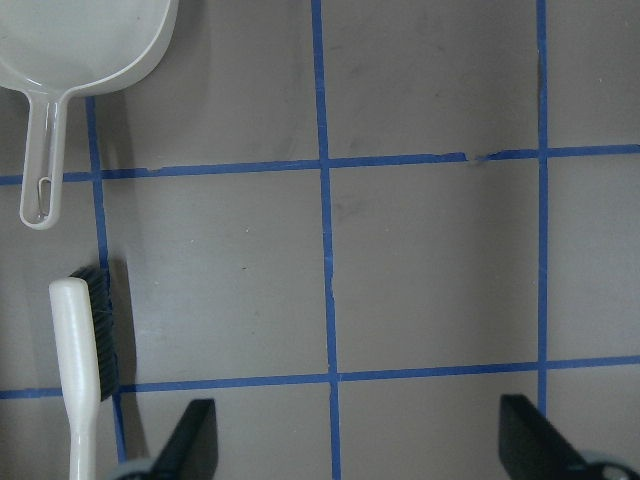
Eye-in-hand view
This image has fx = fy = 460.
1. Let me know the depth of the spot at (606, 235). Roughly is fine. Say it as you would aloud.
Twenty inches.
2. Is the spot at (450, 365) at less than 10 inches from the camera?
No.
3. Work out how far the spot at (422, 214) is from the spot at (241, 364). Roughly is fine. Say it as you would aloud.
Ten inches.
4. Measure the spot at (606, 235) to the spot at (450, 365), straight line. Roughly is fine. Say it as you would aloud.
Nine inches.
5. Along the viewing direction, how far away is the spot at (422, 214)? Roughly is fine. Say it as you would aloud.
Twenty inches.
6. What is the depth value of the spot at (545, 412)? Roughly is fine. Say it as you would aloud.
Twenty-one inches.
